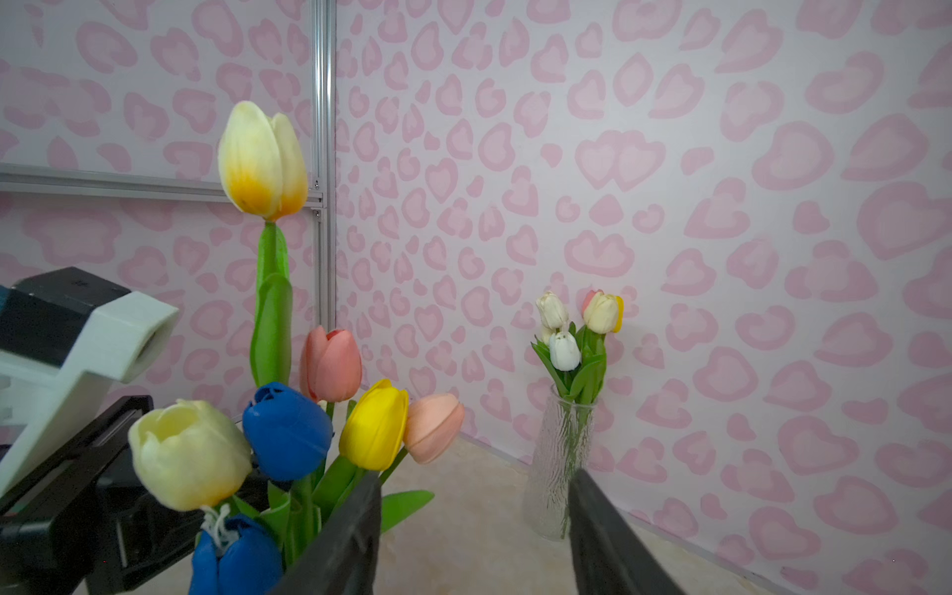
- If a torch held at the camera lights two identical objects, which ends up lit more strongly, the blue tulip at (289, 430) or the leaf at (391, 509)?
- the blue tulip
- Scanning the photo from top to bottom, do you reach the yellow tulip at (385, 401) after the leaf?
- no
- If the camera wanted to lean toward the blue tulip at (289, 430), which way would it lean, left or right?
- left
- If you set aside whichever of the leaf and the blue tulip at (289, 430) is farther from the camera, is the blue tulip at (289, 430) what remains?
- yes
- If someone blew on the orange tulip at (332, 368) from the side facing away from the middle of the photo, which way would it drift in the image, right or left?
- right
